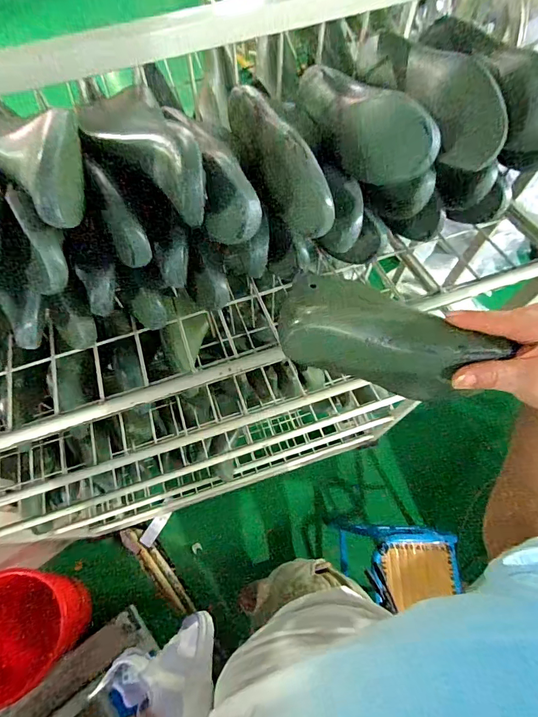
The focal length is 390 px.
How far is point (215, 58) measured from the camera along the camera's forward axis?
0.59 meters

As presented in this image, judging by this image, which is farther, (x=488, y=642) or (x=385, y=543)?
(x=385, y=543)

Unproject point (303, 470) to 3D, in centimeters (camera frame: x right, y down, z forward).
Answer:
(13.3, 44.8, 146.9)

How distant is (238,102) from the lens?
0.48 m

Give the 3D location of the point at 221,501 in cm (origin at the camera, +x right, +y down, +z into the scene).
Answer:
(-18.4, 57.4, 146.4)

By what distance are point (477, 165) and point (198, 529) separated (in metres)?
1.41

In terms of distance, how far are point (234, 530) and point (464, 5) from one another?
4.875ft

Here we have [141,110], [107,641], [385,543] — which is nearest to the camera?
[141,110]

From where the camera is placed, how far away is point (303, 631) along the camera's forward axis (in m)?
0.44

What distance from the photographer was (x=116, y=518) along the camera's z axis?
1279 mm

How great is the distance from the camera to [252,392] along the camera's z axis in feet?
2.91

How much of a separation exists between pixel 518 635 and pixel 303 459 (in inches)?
44.28

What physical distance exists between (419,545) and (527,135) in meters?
0.90

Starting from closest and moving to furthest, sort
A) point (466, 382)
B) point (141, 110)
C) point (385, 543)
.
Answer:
point (466, 382)
point (141, 110)
point (385, 543)

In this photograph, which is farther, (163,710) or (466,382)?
(163,710)

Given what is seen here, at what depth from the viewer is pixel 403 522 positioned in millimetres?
1422

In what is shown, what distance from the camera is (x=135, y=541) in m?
1.42

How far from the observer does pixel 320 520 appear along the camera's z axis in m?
1.44

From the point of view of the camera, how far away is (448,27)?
47.7cm

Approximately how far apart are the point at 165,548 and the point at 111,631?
31.8cm

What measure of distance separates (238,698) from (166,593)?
1171mm

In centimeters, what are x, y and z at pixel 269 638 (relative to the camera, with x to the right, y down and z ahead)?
(0.0, 35.6, 45.2)

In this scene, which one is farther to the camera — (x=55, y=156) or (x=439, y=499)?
(x=439, y=499)
